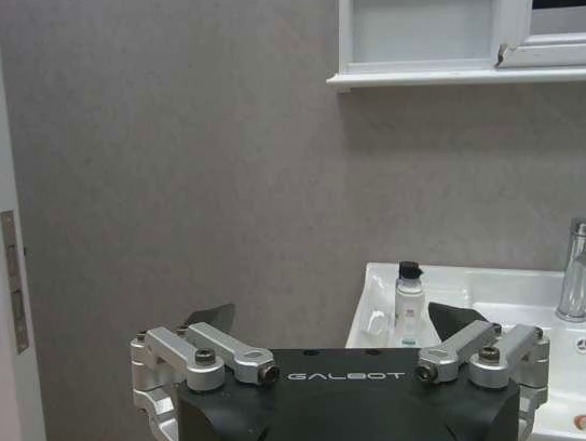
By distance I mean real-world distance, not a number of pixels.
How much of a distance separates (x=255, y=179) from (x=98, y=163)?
1.355 feet

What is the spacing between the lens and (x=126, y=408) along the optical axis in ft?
3.917

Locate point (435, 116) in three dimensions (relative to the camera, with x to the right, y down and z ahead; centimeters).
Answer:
(29.2, -21.3, 85.3)

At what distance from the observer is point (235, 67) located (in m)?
0.941

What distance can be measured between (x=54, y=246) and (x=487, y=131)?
43.70 inches

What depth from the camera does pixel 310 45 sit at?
2.926 ft

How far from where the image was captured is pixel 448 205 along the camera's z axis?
2.889 ft

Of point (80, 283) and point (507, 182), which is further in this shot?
point (80, 283)

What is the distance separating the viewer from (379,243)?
93.4 cm

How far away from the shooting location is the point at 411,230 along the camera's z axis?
0.910m

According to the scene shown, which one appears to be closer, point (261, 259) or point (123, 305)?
point (261, 259)

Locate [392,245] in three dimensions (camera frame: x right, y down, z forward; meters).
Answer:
(0.219, 0.056, 0.927)

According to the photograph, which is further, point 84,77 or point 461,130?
point 84,77

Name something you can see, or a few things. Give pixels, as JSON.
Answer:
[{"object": "dark cap", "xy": [409, 270]}]

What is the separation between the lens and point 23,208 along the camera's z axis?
1152 millimetres

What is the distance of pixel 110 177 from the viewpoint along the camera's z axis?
3.526 ft

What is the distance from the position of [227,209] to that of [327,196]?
24.3cm

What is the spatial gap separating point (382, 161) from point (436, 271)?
26.1 centimetres
